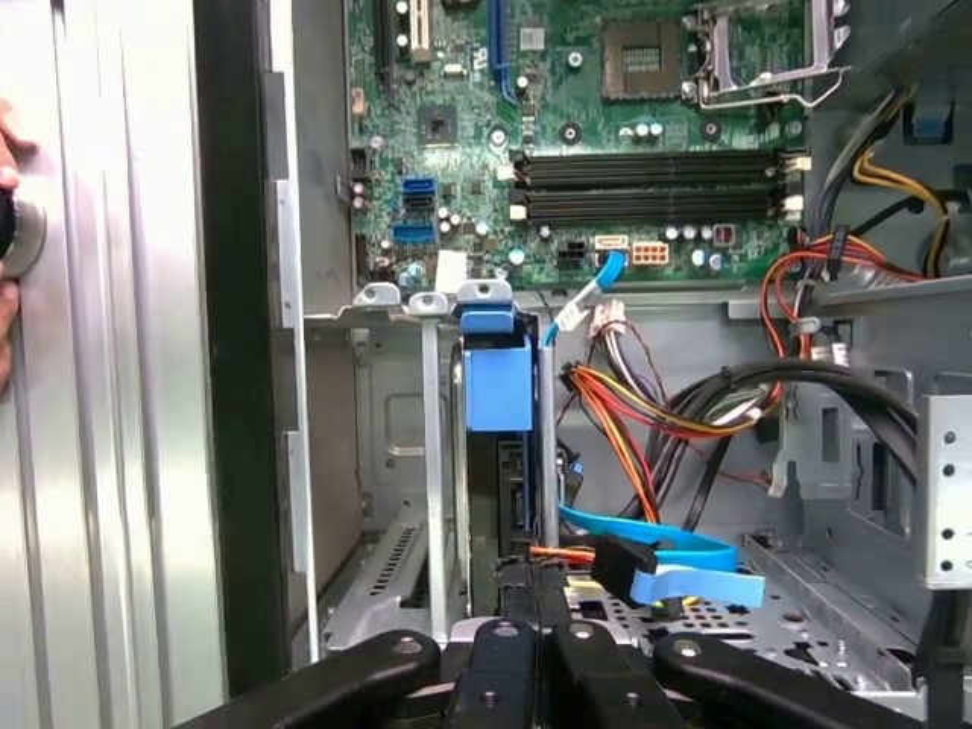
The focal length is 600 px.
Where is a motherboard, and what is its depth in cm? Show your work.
Location: (535, 137)
Endpoints: (351, 145), (801, 145)
Apparent size = 801 − 351 = 450 px
Real size ≈ 24.1 cm
Distance from the camera = focal length × real size / apparent size = 600 × 24.1 / 450 = 32.1 cm
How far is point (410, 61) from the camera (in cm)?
32.3
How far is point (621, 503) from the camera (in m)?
0.35
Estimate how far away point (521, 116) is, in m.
0.32
